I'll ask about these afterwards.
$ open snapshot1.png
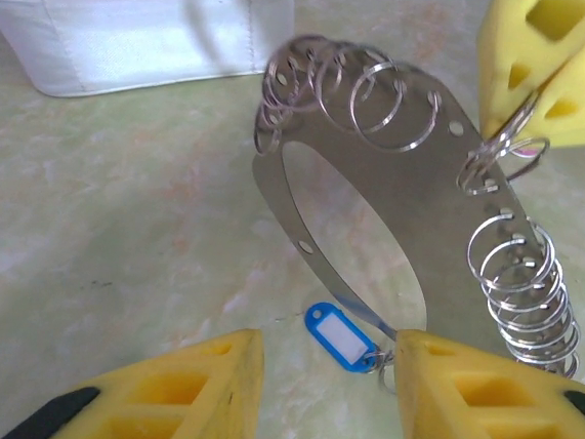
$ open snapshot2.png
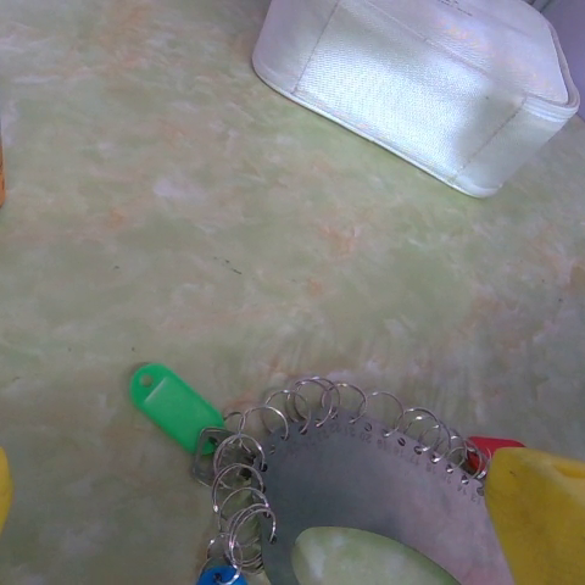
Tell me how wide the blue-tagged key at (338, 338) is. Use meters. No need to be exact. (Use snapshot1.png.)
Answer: 0.02 meters
